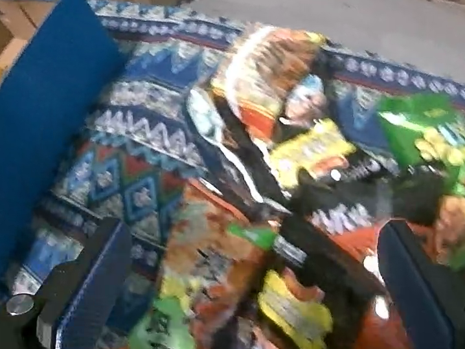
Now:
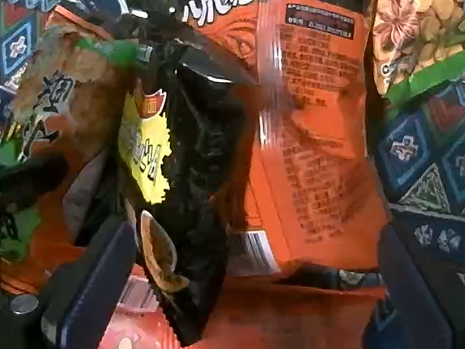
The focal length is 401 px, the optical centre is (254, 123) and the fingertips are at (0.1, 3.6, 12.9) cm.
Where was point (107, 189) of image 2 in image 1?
[235, 326]
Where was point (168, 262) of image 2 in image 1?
out of view
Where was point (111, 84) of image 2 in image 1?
[255, 262]
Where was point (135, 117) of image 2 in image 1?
[288, 296]
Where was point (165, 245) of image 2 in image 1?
out of view
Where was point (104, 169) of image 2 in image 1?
[235, 313]
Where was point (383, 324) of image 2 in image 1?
out of view
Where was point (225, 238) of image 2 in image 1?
out of view
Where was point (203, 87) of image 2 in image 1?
[353, 293]
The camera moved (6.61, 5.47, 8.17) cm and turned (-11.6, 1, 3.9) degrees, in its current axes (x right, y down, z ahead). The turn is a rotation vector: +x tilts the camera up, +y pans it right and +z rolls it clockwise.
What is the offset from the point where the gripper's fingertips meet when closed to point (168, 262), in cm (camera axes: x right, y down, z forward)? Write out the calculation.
Match in image 1: out of view, so can't triangulate
Estimated depth: about 12.6 cm
Right of the camera: about -2.9 cm
Down from the camera: about 4.6 cm
From the fingertips = (right, down, depth) - fingertips = (-2.9, 4.6, 12.6) - (0.1, 3.6, 12.9) = (-3.0, 1.0, -0.3) cm
Between the fingers? maybe
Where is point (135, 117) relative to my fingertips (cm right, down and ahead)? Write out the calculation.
Match in image 1: (288, 296)
Lens distortion: noticeable, but triangulation still works here
Without the rotation = (288, 296) rotated by (11.6, -1, -3.9) degrees = (287, 204)
Shift in x = 287 - 135 = 152 px
Pixels from centre = 287 - 254 = 33 px
Depth = (focal length * move right - pixels from centre * move ahead) / shift = (401 * 6.61 - 33 * 8.17) / 152 = (2650.61 - 269.61) / 152 = 2381 / 152 = 15.7 cm
Right of the camera: about -4.8 cm
Down from the camera: about -0.3 cm
From the fingertips = (right, down, depth) - fingertips = (-4.8, -0.3, 15.7) - (0.1, 3.6, 12.9) = (-4.9, -3.9, 2.8) cm
Between the fingers? no
